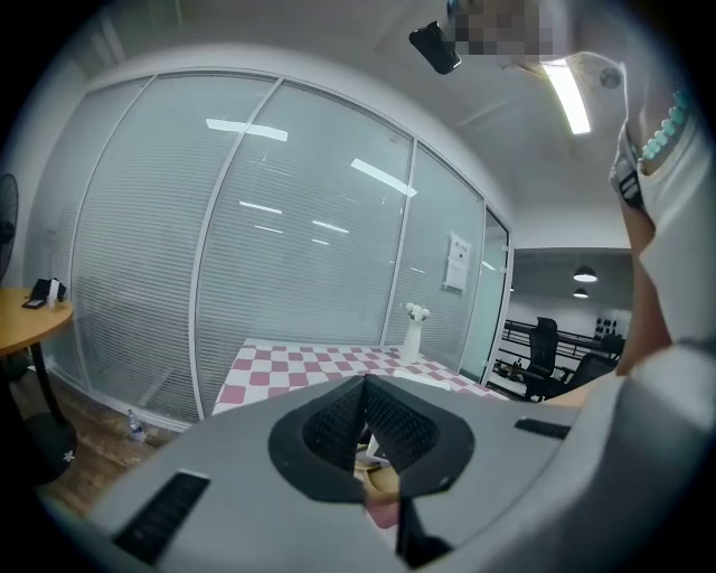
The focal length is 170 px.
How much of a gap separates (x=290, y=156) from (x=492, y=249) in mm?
2231

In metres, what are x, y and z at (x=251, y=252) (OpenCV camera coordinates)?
(-0.523, -0.179, 0.713)

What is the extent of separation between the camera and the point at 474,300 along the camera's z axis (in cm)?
150.7

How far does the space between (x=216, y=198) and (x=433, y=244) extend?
1.38m

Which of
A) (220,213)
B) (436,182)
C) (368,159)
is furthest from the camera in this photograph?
(436,182)

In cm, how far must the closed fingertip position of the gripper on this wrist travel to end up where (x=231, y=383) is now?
52.4

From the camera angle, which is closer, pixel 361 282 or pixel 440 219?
pixel 361 282

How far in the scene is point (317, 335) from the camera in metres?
0.89

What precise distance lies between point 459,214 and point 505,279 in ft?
4.51

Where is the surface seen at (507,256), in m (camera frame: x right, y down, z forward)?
(2.055, -0.463, 1.902)

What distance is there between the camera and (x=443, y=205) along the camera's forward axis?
1.22 metres

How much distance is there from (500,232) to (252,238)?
8.793ft

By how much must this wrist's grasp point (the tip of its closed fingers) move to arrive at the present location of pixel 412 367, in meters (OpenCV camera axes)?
(0.249, 0.336, 0.668)

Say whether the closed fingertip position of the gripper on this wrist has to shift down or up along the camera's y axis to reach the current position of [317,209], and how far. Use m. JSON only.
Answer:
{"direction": "up", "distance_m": 0.476}

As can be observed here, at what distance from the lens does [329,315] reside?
2.983 feet

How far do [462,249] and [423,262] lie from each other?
52.6 cm

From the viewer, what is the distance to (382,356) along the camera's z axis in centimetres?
87.2

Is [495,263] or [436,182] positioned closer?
[436,182]

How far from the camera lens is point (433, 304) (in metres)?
1.26

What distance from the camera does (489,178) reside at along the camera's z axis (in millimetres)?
1546

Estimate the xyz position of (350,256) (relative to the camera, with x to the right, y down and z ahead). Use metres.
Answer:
(-0.055, -0.185, 0.931)

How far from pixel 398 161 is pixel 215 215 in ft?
3.85

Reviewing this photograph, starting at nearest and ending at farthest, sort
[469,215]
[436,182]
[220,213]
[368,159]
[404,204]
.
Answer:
[220,213] < [368,159] < [404,204] < [436,182] < [469,215]

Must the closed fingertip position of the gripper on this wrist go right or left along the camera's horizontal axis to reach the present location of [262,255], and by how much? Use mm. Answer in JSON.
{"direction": "left", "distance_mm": 482}

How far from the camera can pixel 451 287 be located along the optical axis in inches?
52.46

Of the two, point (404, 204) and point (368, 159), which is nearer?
point (368, 159)

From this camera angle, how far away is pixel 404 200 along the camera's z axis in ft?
3.44
